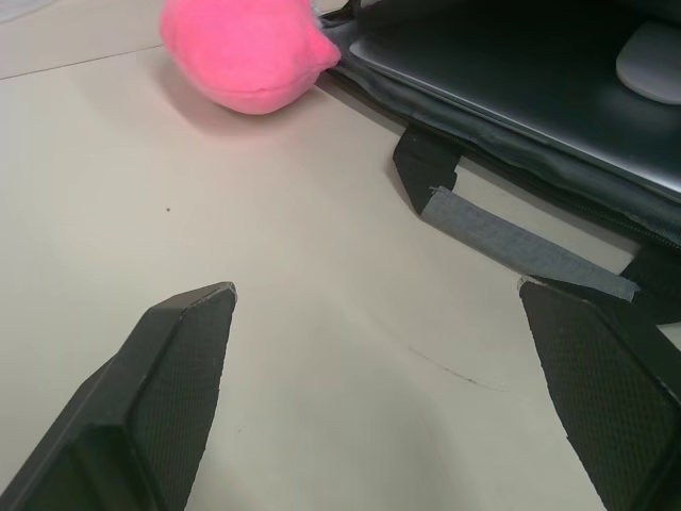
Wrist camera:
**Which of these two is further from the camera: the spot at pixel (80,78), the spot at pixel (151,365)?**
the spot at pixel (80,78)

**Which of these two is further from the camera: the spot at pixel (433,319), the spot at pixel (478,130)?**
the spot at pixel (478,130)

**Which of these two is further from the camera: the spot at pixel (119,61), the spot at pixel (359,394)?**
the spot at pixel (119,61)

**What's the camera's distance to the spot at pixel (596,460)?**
about 0.072 m

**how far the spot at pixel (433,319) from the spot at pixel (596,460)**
about 0.083 m

